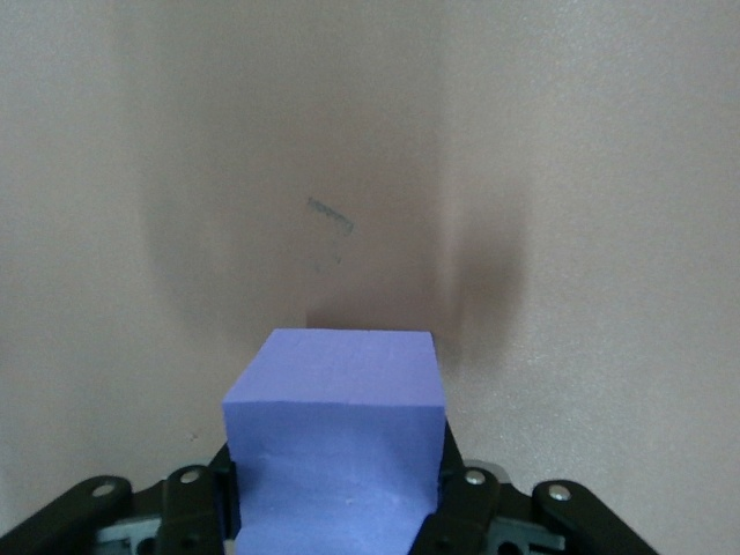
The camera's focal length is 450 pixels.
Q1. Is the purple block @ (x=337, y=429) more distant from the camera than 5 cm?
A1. yes

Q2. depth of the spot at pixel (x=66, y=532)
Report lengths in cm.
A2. 9.2 cm

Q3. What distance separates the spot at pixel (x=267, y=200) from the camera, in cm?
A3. 17.2 cm

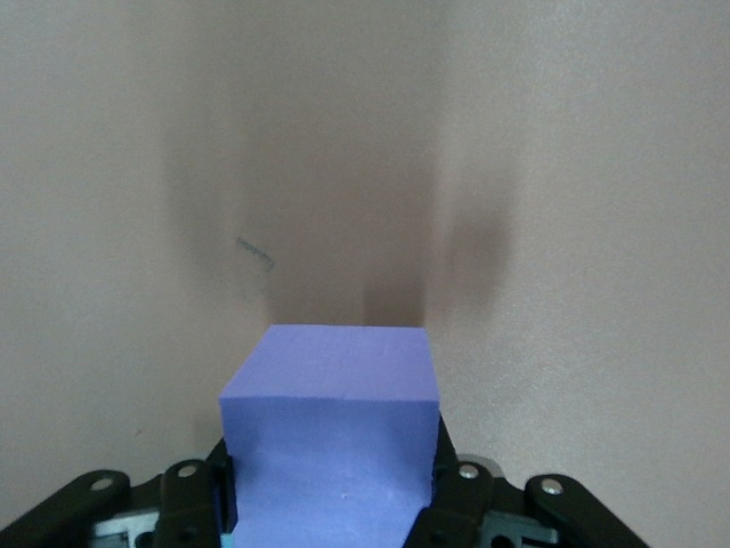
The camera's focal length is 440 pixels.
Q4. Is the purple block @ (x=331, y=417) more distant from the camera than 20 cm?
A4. no

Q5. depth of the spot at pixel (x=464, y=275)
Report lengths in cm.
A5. 18.3 cm

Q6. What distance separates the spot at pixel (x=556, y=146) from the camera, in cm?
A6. 16.6 cm

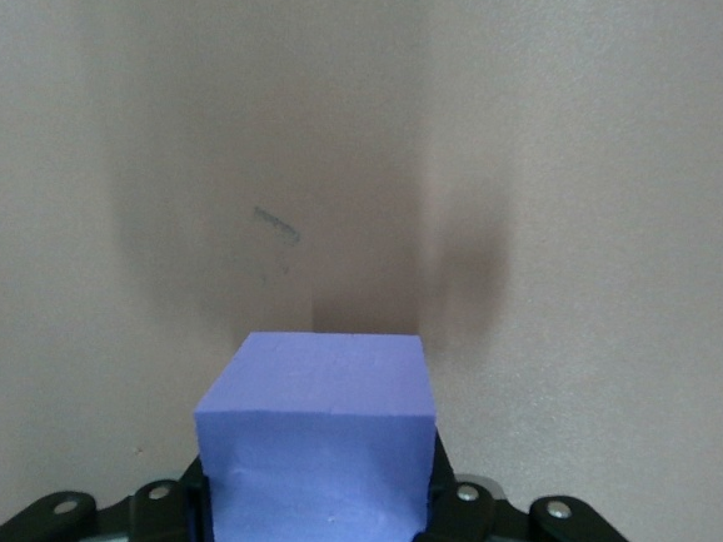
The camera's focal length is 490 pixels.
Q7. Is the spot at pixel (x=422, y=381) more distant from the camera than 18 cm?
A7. no

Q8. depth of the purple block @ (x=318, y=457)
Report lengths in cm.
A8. 11.7 cm

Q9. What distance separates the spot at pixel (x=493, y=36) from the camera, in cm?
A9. 15.7 cm

